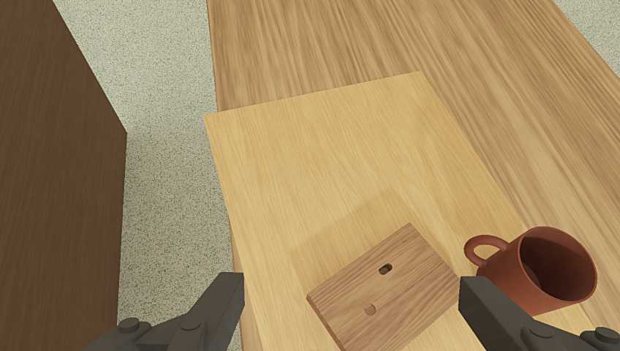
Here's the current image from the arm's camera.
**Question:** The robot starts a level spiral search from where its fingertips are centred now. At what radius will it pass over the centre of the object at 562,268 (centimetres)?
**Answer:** 24.0

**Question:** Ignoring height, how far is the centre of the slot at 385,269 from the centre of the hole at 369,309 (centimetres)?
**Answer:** 4.6

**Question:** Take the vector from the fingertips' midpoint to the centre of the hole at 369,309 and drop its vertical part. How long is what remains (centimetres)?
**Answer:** 7.9

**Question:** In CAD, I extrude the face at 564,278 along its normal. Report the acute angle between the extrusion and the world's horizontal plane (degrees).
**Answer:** 1

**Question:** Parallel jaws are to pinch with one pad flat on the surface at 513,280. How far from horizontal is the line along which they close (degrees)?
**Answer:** 0

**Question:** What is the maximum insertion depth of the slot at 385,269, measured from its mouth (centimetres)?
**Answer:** 1.5

